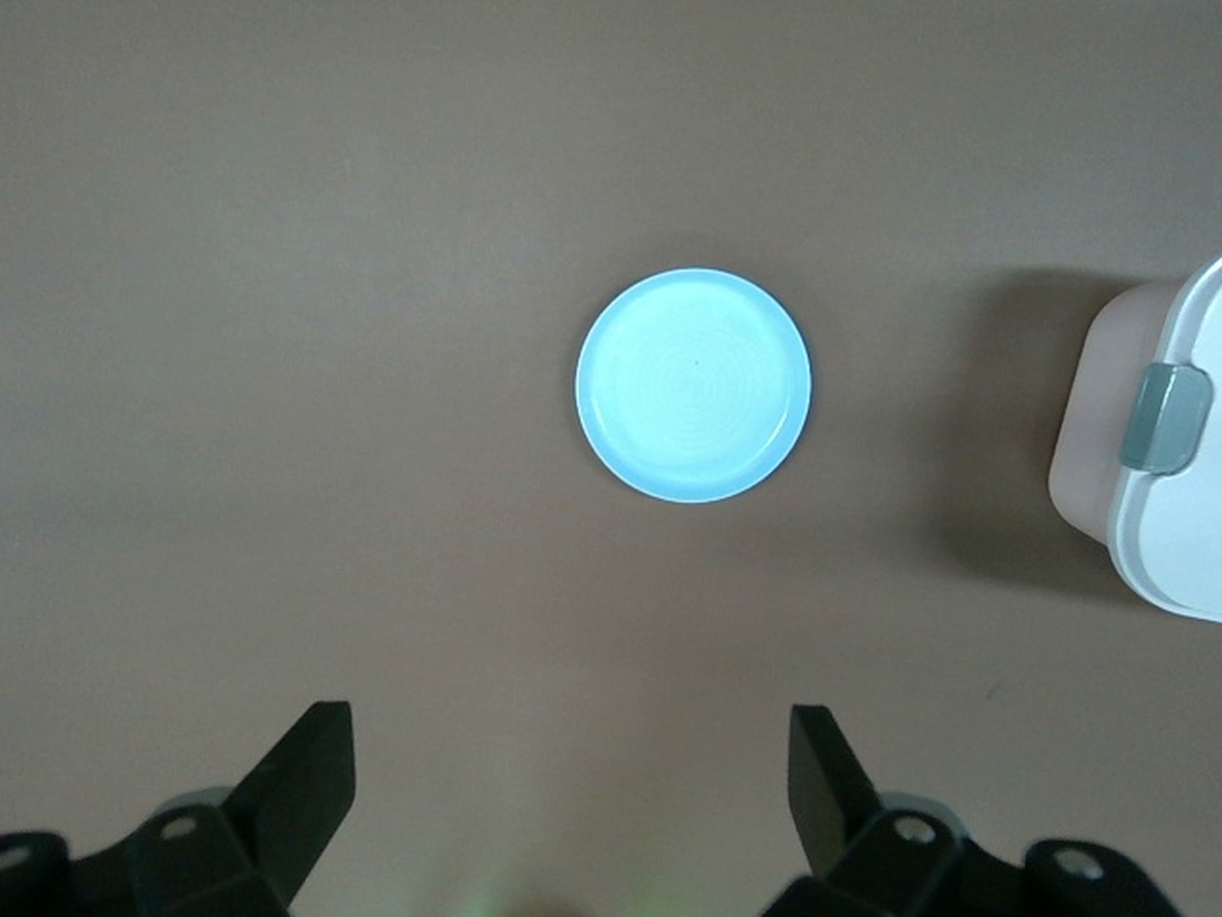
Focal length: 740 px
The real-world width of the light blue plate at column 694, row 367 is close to 18.7 cm.
